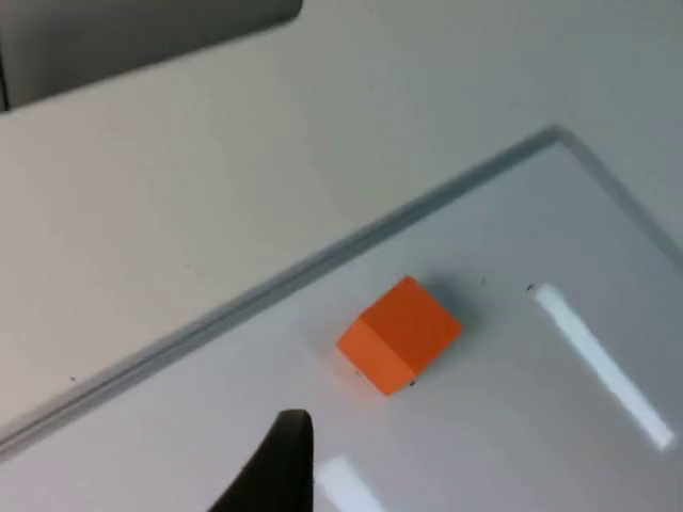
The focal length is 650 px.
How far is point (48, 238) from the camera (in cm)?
42.0
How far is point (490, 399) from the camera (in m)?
0.449
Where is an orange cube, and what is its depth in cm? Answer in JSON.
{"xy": [399, 335], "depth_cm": 39.3}
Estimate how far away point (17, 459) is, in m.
0.351
